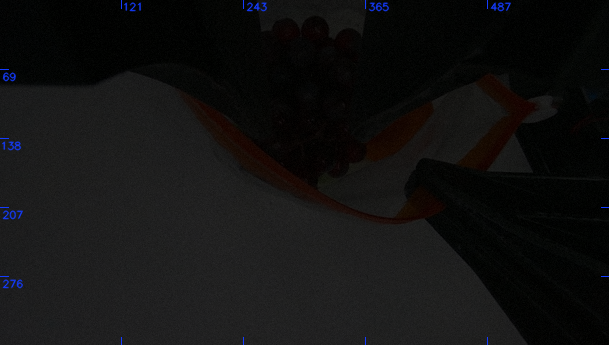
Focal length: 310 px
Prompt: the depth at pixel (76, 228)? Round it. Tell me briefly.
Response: About 37cm.

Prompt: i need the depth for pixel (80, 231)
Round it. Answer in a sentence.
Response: The depth is 37cm.

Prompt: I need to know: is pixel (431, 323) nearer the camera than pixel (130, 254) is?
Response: Nope

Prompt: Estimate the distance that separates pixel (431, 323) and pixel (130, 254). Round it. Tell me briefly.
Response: Around 42cm, point to point.

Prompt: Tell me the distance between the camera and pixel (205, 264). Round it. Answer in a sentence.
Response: I'd estimate 39cm.

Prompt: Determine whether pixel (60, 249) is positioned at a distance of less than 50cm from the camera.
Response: Yep

